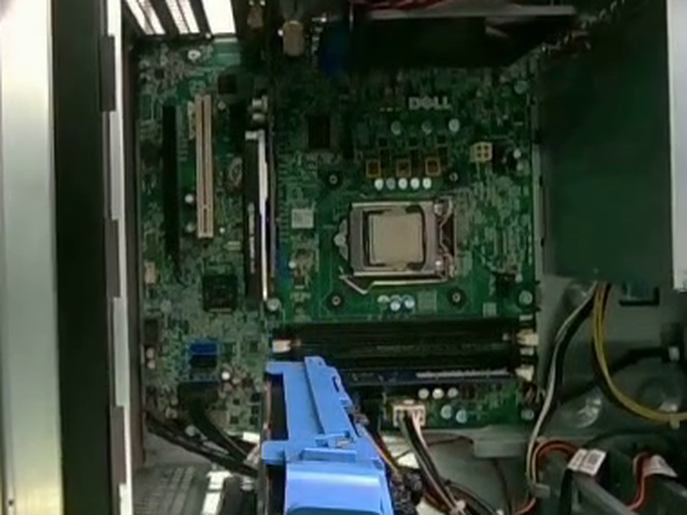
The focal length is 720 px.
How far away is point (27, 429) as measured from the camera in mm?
442

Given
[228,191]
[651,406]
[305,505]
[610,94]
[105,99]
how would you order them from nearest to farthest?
1. [305,505]
2. [105,99]
3. [610,94]
4. [228,191]
5. [651,406]

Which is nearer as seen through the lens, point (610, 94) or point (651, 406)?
point (610, 94)

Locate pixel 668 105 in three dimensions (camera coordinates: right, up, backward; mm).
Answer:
(138, 65, -316)

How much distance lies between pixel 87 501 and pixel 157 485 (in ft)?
0.405

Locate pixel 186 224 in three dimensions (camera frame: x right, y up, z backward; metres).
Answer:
(-0.096, 0.020, -0.429)

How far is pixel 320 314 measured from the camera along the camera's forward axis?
1.449 feet

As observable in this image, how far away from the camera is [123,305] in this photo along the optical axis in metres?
0.283

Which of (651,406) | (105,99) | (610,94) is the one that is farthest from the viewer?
(651,406)

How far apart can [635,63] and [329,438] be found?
0.874ft

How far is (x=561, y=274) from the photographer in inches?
17.31

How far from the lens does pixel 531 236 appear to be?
1.492 ft

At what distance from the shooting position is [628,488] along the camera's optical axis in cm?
42.9

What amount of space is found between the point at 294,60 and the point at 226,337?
17.6cm

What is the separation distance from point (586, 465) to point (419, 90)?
23.4 cm

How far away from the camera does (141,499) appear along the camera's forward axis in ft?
1.223

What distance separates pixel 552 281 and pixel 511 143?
0.304ft

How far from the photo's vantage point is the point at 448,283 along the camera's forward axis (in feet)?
1.477

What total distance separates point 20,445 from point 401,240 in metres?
0.275

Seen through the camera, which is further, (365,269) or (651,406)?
(651,406)

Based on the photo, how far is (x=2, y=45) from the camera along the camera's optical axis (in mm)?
434

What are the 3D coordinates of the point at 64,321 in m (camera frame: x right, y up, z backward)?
(-0.111, -0.026, -0.276)

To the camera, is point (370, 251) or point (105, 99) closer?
point (105, 99)
